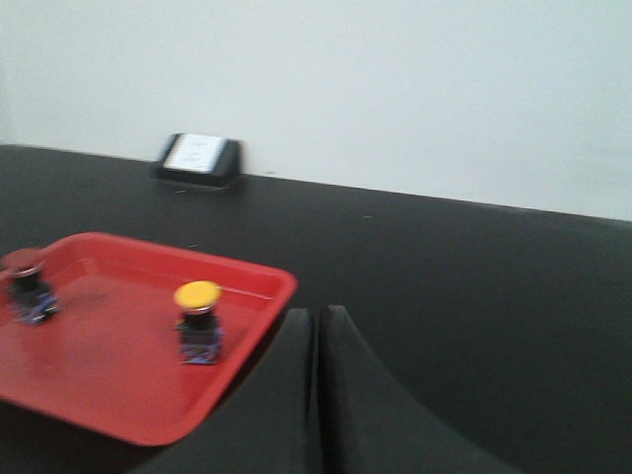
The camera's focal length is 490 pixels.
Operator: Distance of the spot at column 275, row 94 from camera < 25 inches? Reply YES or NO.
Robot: NO.
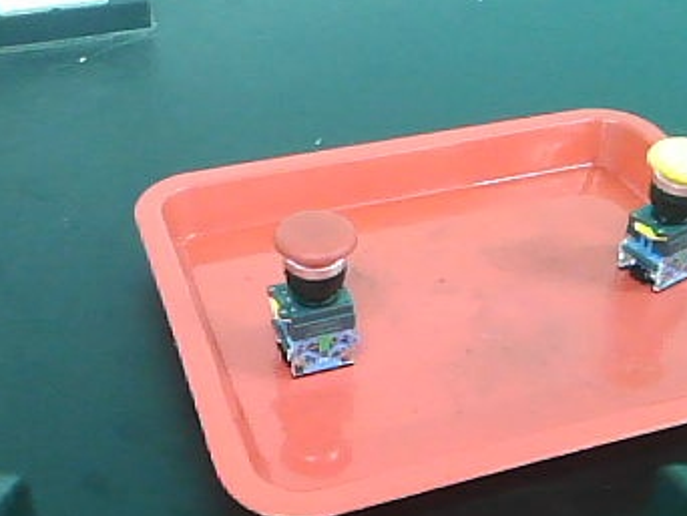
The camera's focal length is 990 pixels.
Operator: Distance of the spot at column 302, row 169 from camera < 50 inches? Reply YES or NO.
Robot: YES.
